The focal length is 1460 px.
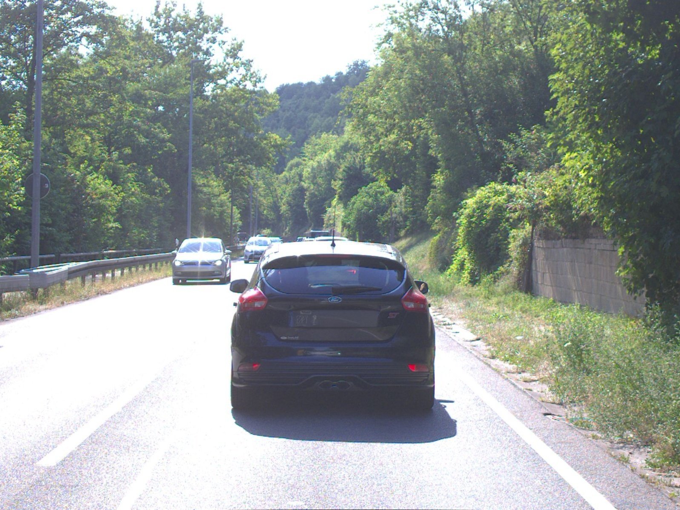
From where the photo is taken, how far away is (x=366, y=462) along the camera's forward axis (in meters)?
9.81

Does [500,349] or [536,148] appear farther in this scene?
[536,148]

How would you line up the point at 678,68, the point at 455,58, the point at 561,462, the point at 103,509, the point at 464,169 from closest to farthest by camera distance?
the point at 103,509 → the point at 561,462 → the point at 678,68 → the point at 455,58 → the point at 464,169

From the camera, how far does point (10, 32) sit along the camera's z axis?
59077 mm

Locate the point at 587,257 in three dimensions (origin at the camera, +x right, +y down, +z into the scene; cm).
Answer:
(464, 4, 2724)

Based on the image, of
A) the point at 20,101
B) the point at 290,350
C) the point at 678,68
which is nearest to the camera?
the point at 290,350

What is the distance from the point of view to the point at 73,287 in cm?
3565

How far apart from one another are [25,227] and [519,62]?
20.3 meters

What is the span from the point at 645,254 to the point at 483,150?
36548 millimetres

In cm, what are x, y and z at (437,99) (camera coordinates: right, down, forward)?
(376, -598, 5638)

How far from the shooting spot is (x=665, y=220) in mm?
18595

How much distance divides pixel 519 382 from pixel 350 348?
4065mm

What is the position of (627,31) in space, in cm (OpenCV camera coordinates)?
(376, -291, 1908)

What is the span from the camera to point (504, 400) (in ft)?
44.7

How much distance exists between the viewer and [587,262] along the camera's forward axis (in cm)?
2743

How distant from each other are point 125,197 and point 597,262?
128 feet

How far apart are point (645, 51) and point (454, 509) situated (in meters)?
12.7

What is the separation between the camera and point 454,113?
54960 millimetres

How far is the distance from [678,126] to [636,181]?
93cm

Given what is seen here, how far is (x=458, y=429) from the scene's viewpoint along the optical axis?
457 inches

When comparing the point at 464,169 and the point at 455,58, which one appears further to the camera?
the point at 464,169

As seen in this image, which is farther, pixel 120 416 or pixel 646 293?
pixel 646 293

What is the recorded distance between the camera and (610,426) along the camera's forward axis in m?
11.4
